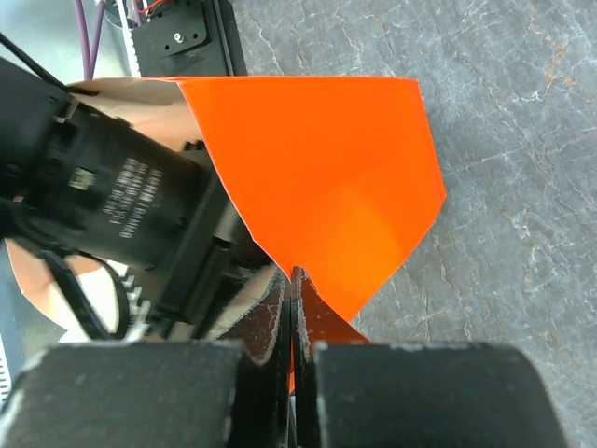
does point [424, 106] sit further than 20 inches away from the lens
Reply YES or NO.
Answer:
NO.
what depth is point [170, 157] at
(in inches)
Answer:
Point [170, 157] sits about 6.3 inches away.
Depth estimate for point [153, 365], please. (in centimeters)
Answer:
Somewhere near 3.3 centimeters.
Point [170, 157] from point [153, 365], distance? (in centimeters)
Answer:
Somewhere around 14.1 centimeters.
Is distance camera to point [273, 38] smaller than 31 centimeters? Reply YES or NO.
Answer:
NO.
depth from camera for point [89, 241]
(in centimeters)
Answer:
It's roughly 14.5 centimeters from the lens.
